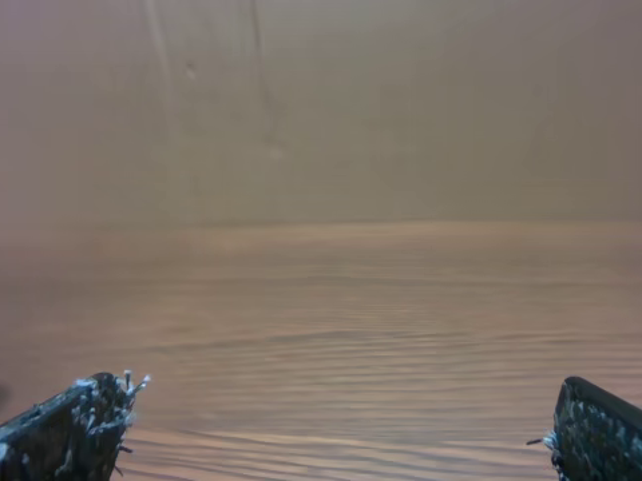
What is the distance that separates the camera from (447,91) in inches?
21.39

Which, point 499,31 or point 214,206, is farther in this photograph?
point 214,206

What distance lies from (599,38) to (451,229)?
0.287 m

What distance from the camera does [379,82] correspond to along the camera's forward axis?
553mm

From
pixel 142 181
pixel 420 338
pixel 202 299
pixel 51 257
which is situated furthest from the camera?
pixel 142 181

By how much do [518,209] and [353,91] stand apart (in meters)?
0.279

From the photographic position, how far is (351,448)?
297 millimetres

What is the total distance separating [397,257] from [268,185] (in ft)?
0.740

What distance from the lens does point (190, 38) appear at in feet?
1.872

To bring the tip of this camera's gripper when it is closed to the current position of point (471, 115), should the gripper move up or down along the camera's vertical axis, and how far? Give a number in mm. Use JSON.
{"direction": "up", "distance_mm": 196}

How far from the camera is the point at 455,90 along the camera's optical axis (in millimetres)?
541

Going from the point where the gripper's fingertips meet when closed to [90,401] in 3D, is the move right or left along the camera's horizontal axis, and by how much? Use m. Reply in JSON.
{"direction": "left", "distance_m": 0.049}

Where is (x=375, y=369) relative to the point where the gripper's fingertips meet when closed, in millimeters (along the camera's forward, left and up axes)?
(268, -40, -74)

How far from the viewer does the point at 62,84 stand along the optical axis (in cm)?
62.6

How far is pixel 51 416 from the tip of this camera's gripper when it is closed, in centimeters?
5.4

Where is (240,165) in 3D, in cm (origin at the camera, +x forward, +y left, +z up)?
(63.2, 11.5, 10.9)

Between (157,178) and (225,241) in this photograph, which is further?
(157,178)

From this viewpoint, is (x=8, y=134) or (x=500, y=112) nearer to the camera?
(x=500, y=112)

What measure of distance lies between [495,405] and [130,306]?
1.247 ft

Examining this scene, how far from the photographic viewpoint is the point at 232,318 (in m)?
0.448

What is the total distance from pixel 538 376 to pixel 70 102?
68.1 cm

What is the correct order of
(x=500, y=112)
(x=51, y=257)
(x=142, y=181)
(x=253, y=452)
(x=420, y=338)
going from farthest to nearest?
(x=142, y=181), (x=51, y=257), (x=500, y=112), (x=420, y=338), (x=253, y=452)

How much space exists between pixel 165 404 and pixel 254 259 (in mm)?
238

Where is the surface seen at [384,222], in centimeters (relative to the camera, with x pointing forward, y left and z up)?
(63.2, -9.4, 2.6)

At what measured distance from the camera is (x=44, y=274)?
1.879 ft

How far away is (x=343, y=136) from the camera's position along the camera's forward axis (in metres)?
0.590

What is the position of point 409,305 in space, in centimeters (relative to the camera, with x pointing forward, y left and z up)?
(43.9, -9.1, -6.6)
